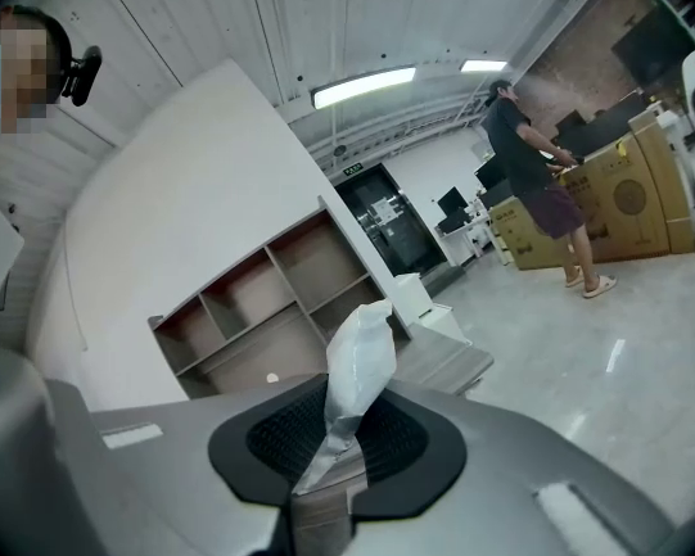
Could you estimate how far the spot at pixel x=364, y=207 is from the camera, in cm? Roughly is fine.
Roughly 347 cm from the viewpoint.
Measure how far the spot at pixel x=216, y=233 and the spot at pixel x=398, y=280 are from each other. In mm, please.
roughly 1102 mm
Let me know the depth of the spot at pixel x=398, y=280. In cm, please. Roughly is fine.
131 cm, roughly.
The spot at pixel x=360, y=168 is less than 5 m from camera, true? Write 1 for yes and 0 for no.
1
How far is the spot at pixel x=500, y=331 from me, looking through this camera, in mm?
It's about 1258 mm away.
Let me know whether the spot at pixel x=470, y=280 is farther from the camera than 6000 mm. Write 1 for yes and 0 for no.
0
